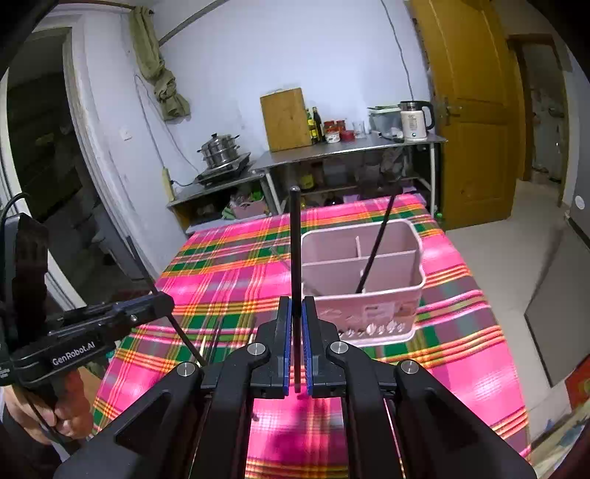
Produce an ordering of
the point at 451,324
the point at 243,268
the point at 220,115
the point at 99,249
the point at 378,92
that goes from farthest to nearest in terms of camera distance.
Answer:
the point at 99,249
the point at 220,115
the point at 378,92
the point at 243,268
the point at 451,324

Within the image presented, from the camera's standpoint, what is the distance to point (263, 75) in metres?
1.294

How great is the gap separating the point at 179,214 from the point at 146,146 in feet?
1.870

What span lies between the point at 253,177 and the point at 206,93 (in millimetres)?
914

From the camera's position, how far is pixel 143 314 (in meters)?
0.135

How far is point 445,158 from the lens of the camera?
1.143m

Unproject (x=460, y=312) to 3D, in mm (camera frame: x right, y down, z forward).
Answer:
(260, 101, 273)

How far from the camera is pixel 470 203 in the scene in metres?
1.292

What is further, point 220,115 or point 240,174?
point 220,115

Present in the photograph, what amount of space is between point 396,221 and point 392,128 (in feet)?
4.265

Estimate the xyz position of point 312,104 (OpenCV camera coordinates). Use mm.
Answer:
(133, -1032, 1394)

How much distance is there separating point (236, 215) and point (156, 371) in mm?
1210

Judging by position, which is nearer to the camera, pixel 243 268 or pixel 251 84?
pixel 243 268

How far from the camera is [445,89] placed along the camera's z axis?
891mm

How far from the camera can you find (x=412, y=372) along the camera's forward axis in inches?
2.46

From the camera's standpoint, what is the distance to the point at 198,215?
5.237 ft

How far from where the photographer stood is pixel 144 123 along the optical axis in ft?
3.755

